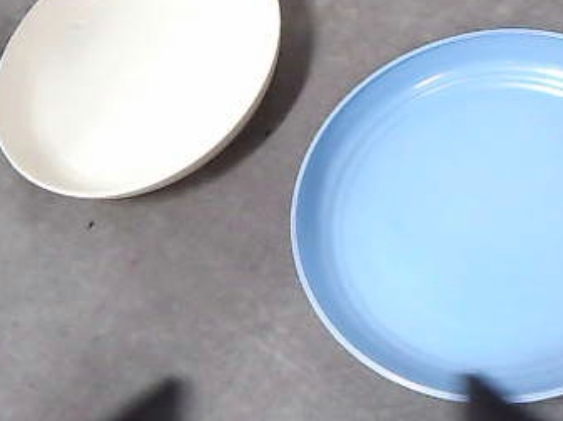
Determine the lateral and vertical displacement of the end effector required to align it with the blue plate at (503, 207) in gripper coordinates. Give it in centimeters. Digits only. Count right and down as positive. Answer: 9.3, 6.2
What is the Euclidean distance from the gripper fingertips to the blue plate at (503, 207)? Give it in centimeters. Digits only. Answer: 27.8
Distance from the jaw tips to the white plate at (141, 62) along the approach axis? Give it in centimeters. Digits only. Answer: 39.8
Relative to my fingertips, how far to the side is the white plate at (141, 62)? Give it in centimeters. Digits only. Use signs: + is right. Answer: -11.8
